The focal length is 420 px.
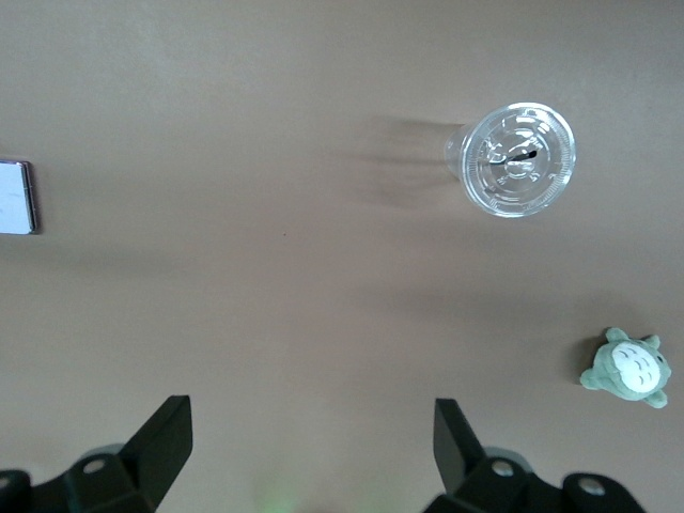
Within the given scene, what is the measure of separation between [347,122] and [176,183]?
216 mm

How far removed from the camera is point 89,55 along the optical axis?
0.449 m

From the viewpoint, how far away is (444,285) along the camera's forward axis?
54.3 centimetres

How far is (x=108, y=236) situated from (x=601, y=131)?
2.006ft

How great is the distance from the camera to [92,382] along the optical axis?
0.575m

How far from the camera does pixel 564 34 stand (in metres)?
0.454

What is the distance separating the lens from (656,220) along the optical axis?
52.2cm

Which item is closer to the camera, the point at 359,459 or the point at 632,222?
the point at 632,222

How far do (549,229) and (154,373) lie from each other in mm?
564

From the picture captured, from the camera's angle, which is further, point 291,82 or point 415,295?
point 415,295

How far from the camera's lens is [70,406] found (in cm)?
58.7

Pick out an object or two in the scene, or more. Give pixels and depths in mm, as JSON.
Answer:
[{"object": "grey-green plush", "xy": [628, 369], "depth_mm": 519}, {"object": "phone", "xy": [16, 197], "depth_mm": 477}]

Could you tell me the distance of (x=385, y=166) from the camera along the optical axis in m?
0.493

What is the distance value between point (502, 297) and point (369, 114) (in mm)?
294

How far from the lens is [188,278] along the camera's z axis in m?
0.531

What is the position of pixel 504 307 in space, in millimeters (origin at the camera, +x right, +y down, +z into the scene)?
(215, 66, 554)

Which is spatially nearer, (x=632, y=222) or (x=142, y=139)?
(x=142, y=139)

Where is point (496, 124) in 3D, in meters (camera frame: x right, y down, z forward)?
(0.127, -0.112, 0.346)
